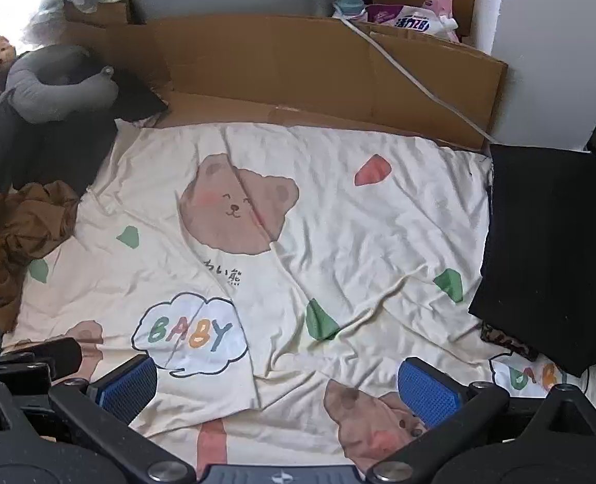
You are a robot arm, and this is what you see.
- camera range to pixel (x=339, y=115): 77.2 centimeters
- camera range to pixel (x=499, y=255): 47.8 centimeters
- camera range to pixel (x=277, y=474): 5.4 centimeters
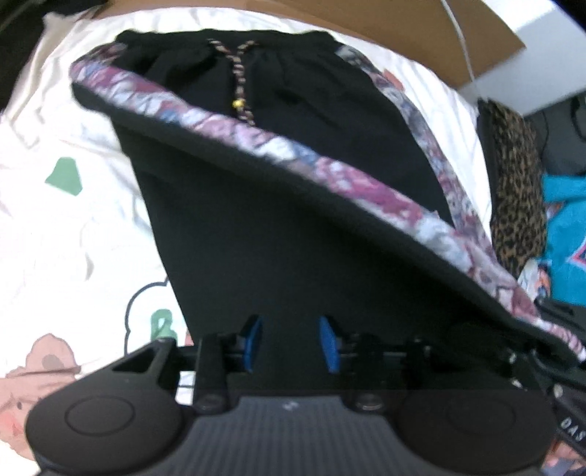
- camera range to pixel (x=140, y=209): 23.8 centimeters
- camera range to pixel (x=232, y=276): 23.4 centimeters
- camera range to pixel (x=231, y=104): 25.0 centimeters
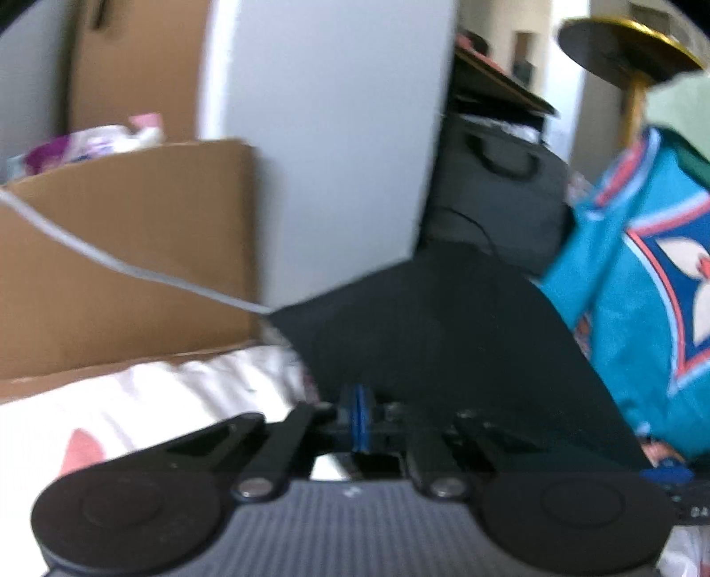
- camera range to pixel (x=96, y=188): 19.7 centimeters
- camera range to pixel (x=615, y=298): 25.7 centimeters
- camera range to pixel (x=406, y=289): 27.4 centimeters
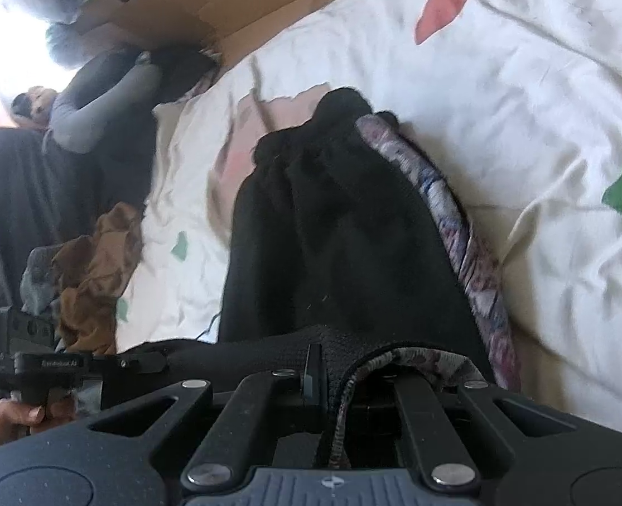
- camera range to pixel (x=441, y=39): 28.9 centimeters
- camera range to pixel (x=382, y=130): 24.9 centimeters
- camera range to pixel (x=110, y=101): 70.0 centimeters
